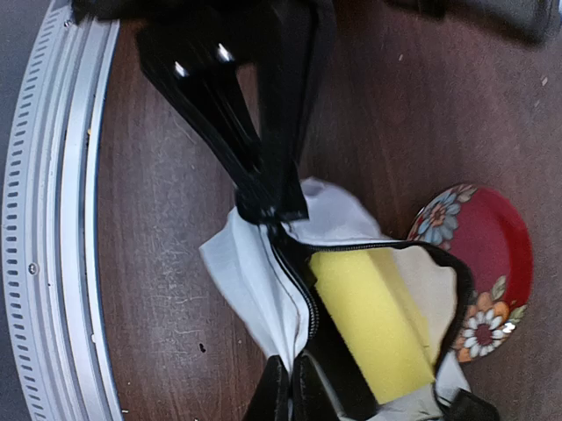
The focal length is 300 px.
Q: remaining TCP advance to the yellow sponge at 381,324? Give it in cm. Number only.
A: 2.5
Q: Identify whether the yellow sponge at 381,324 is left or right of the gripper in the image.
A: right
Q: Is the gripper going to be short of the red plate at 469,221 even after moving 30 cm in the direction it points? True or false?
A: false
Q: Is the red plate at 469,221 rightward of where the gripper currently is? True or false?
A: true
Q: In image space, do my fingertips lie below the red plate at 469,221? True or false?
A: true
